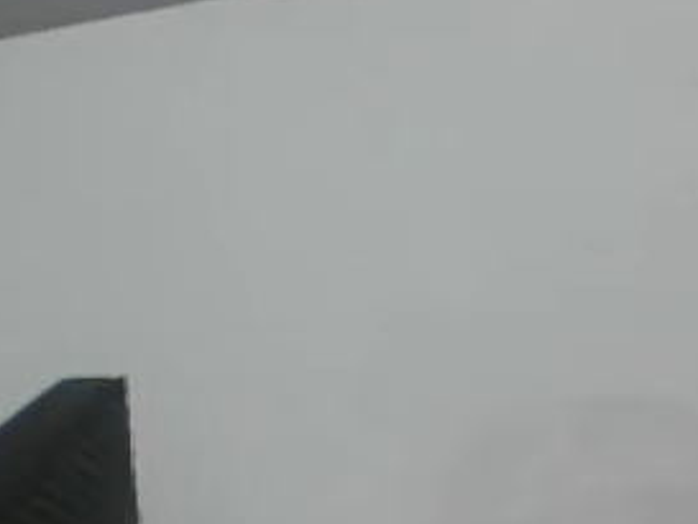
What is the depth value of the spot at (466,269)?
13.3 in

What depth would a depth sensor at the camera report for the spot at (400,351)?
12.7 in

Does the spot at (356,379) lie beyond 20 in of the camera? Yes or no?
no

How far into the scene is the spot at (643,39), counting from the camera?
15.7 in

